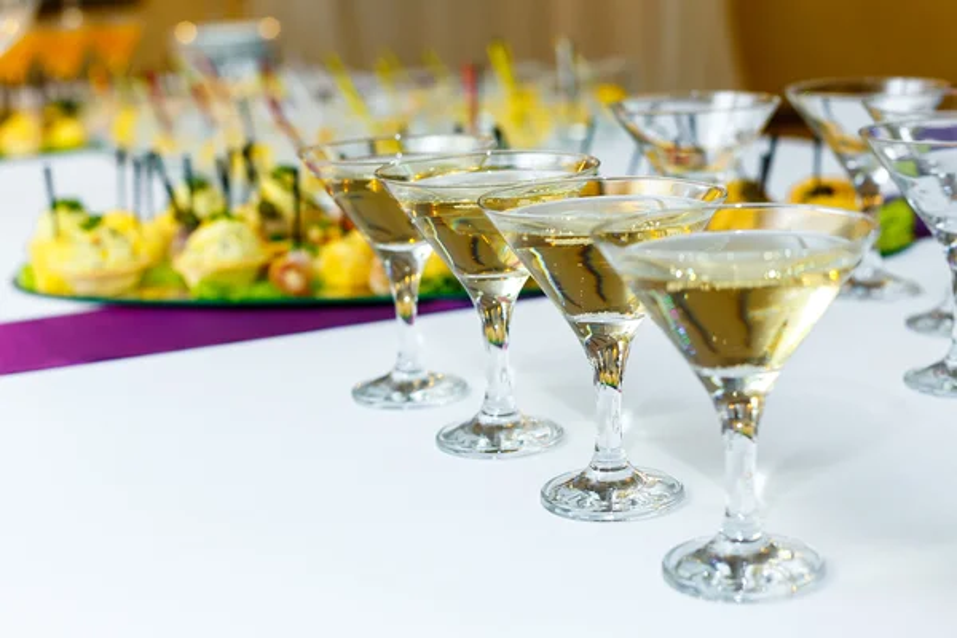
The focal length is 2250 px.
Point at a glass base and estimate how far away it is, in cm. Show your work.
Position in the image: (744, 568)
Edges: (662, 570), (823, 568)
Apparent size = sqrt((823 - 662)^2 + (570 - 568)^2) = 161 px
Physical size ≈ 5.8 cm
Distance = focal length * physical size / apparent size = 2250 * 5.8 / 161 = 81.1 cm
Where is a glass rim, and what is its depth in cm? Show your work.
Position in the image: (745, 206)
Edges: (592, 232), (873, 219)
Apparent size = sqrt((873 - 592)^2 + (232 - 219)^2) = 281 px
Physical size ≈ 10.0 cm
Distance = focal length * physical size / apparent size = 2250 * 10.0 / 281 = 80.1 cm
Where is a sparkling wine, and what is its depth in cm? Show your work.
Position in the image: (737, 291)
Edges: (641, 297), (846, 278)
Apparent size = sqrt((846 - 641)^2 + (297 - 278)^2) = 206 px
Physical size ≈ 7.0 cm
Distance = focal length * physical size / apparent size = 2250 * 7.0 / 206 = 76.5 cm
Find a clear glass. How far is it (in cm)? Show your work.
Position in the image: (742, 358)
Edges: (739, 600), (745, 204)
Apparent size = sqrt((745 - 739)^2 + (600 - 204)^2) = 396 px
Physical size ≈ 13.8 cm
Distance = focal length * physical size / apparent size = 2250 * 13.8 / 396 = 78.4 cm
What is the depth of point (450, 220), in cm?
95.8
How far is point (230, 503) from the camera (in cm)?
92.6
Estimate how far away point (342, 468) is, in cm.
96.5
